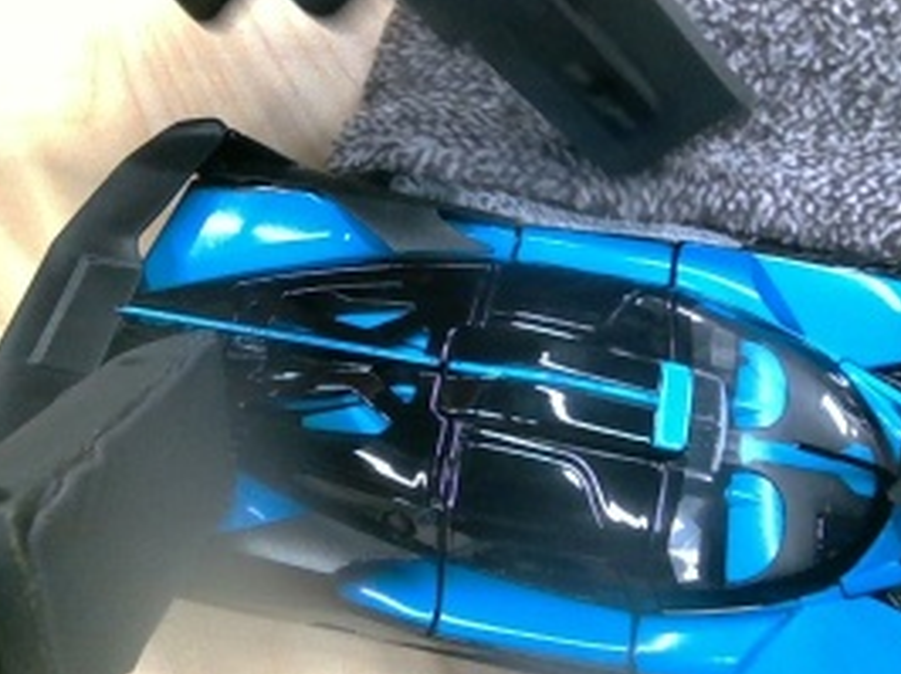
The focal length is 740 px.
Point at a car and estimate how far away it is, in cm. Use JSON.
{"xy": [567, 418], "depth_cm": 9.1}
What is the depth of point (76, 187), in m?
0.153
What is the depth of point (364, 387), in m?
0.096
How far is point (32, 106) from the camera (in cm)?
16.4
